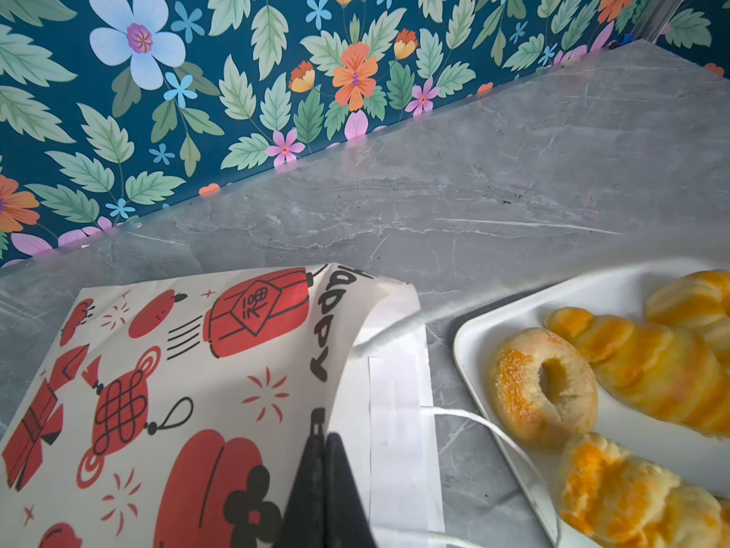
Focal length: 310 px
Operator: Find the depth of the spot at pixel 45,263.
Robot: 0.355 meters
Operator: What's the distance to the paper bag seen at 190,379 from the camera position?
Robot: 0.138 meters
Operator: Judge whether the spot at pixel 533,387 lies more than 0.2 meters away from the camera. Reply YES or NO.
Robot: YES
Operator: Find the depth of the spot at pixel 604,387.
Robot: 0.302 meters
